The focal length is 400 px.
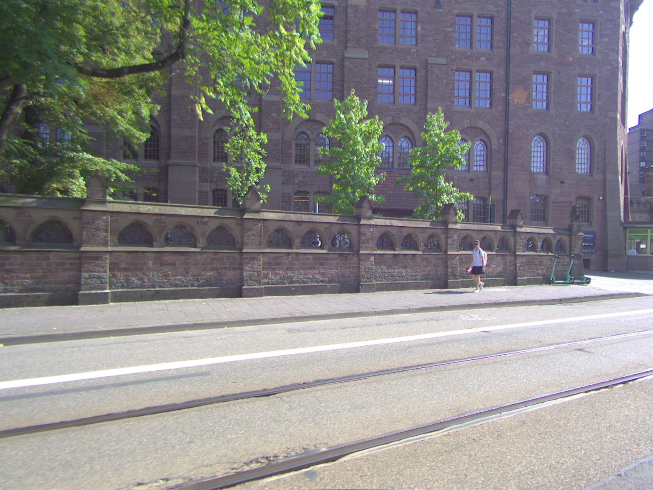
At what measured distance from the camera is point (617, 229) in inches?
972

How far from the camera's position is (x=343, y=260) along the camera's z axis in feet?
39.3

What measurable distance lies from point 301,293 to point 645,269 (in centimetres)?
2478

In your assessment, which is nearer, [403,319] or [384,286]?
[403,319]

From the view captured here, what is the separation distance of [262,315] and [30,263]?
4978 millimetres

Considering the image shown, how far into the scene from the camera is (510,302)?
11.4 metres

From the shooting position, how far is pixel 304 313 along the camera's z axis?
8.71m

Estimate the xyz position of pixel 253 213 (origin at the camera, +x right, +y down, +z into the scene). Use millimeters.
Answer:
(-1896, -783, 10690)

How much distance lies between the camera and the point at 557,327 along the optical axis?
7368 mm

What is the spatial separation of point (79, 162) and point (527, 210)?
2380cm

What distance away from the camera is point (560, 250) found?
54.6 feet

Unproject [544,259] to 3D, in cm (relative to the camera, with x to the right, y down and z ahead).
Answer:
(902, 56, 1610)

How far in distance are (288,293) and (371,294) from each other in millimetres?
2243

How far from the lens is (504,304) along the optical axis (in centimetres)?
1076

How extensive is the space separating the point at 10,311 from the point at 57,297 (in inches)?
41.3

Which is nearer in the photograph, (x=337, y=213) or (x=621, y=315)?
(x=621, y=315)

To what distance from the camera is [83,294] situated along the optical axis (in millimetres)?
9086

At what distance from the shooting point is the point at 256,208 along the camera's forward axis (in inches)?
424

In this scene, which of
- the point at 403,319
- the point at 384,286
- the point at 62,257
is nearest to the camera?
the point at 403,319

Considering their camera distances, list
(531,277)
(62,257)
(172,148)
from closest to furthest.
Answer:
(62,257) → (531,277) → (172,148)

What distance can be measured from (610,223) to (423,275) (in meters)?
19.0

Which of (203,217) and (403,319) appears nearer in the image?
(403,319)

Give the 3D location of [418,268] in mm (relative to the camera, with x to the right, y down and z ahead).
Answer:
(3071, 740, 13235)
